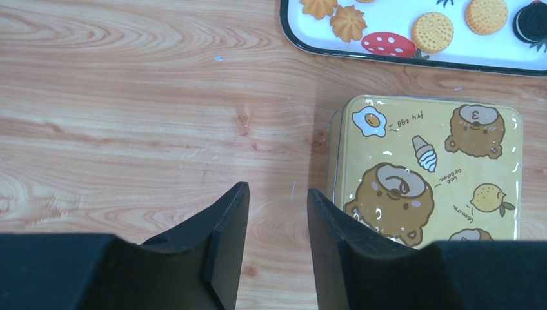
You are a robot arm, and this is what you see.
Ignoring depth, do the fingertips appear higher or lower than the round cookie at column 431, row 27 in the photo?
lower
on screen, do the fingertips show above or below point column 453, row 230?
above
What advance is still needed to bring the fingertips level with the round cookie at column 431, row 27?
9.8 inches
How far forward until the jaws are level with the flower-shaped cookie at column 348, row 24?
9.9 inches
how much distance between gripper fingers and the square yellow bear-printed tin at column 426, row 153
7.4 inches
